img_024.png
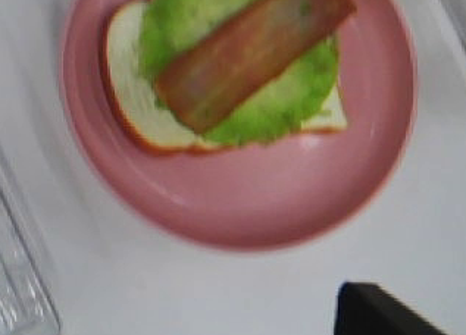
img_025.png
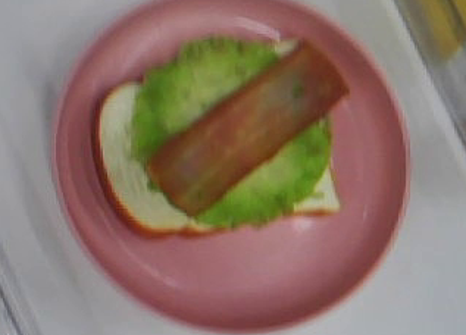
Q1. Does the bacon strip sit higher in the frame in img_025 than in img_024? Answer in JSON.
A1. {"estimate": "no"}

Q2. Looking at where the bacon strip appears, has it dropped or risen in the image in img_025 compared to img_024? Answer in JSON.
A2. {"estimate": "dropped"}

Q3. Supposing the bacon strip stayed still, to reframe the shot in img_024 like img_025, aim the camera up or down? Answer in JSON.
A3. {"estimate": "up"}

